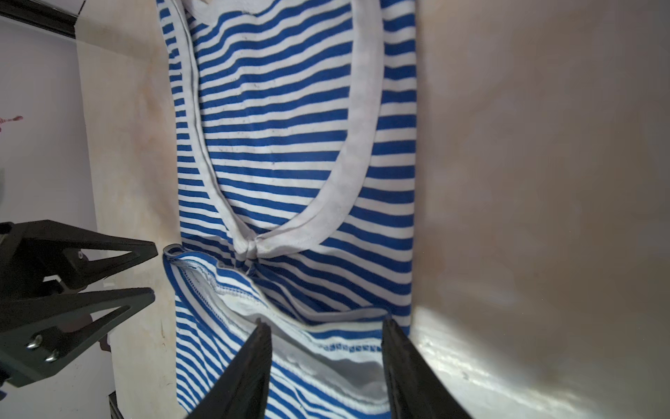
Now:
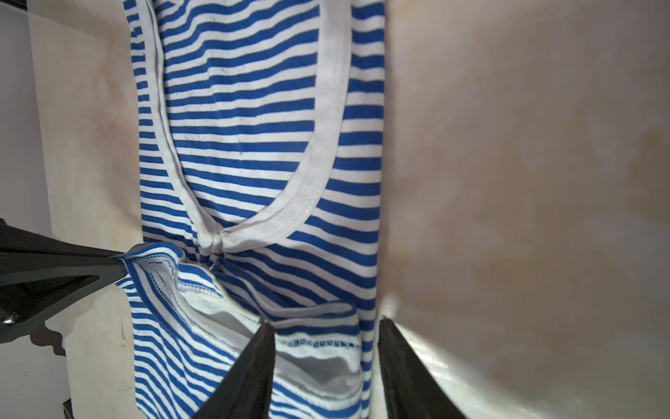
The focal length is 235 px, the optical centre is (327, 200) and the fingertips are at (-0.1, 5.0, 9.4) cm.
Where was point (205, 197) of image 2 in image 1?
[239, 205]
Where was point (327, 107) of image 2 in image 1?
[361, 118]
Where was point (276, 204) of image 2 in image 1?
[309, 211]
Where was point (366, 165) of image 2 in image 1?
[399, 174]
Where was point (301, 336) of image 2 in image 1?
[337, 341]
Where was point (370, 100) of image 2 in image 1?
[402, 109]
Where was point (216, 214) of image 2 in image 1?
[250, 222]
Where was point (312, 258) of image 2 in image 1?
[345, 264]
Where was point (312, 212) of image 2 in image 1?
[345, 219]
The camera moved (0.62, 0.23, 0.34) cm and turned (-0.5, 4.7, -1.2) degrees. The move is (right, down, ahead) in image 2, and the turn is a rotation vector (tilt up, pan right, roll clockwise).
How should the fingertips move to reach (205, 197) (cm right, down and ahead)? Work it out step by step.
Match in image 1: (239, 205)
Lens distortion: small
With the camera's turn undone = (239, 205) rotated by (0.5, -4.7, 1.2) degrees = (216, 201)
Shift in x = 216 - 205 = 11 px
Pixels from centre = 216 - 327 = -111 px
Depth = (focal length × move right - pixels from centre × move ahead) / shift = (235 × 0.62 - (-111) × 0.34) / 11 = (145.7 - (-37.74)) / 11 = 183.44 / 11 = 16.7 cm
Right of the camera = (x - centre x) × depth / focal length = (205 - 327) × 16.7 / 235 = -8.7 cm
Down from the camera = (y - centre y) × depth / focal length = (197 - 200) × 16.7 / 235 = -0.2 cm
From the fingertips = (right, down, depth) - fingertips = (-8.7, -0.2, 16.7) - (-0.1, 5.0, 9.4) = (-8.6, -5.2, 7.3) cm
Between the fingers? no
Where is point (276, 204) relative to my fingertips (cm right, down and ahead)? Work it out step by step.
Match in image 1: (309, 211)
Lens distortion: small
With the camera's turn undone = (309, 211) rotated by (0.5, -4.7, 1.2) degrees = (289, 208)
Shift in x = 289 - 276 = 13 px
Pixels from centre = 289 - 327 = -38 px
Depth = (focal length × move right - pixels from centre × move ahead) / shift = (235 × 0.62 - (-38) × 0.34) / 13 = (145.7 - (-12.92)) / 13 = 158.62 / 13 = 12.2 cm
Right of the camera = (x - centre x) × depth / focal length = (276 - 327) × 12.2 / 235 = -2.6 cm
Down from the camera = (y - centre y) × depth / focal length = (204 - 200) × 12.2 / 235 = 0.2 cm
From the fingertips = (right, down, depth) - fingertips = (-2.6, 0.2, 12.2) - (-0.1, 5.0, 9.4) = (-2.5, -4.8, 2.8) cm
Between the fingers? no
